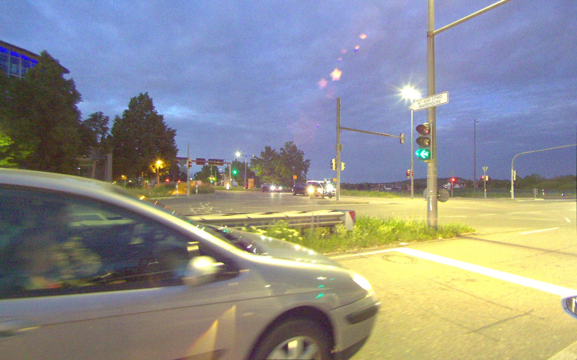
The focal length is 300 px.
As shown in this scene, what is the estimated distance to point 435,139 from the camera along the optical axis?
374 inches

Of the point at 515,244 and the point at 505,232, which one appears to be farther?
the point at 505,232

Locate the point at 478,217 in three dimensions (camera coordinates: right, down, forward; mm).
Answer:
(9317, 1683, 14677)

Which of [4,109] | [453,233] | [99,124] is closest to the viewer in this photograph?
[453,233]

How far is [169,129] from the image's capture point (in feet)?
145

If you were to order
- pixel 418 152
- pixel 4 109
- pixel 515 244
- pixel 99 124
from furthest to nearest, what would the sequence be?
pixel 99 124
pixel 4 109
pixel 418 152
pixel 515 244

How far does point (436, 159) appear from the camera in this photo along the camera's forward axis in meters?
9.57

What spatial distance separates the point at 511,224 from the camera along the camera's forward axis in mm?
11869

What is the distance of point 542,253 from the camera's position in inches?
269

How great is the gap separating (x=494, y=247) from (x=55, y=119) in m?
31.5

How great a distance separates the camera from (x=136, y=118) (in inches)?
1556

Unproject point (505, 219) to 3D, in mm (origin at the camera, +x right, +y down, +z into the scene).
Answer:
(10115, 1697, 13971)

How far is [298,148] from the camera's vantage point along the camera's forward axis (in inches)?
2805

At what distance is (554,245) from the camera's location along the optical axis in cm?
777

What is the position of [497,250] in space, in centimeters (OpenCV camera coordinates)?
(493, 156, 704)

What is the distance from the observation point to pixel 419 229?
8.35 meters

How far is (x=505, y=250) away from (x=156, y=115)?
4223cm

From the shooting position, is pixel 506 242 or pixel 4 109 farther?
pixel 4 109

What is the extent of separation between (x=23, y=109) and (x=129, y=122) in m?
15.4

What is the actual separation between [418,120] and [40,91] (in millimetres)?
29171

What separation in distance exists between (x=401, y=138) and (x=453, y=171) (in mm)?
25684

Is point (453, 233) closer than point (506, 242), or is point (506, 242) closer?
point (506, 242)

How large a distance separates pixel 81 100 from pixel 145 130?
30.6 feet
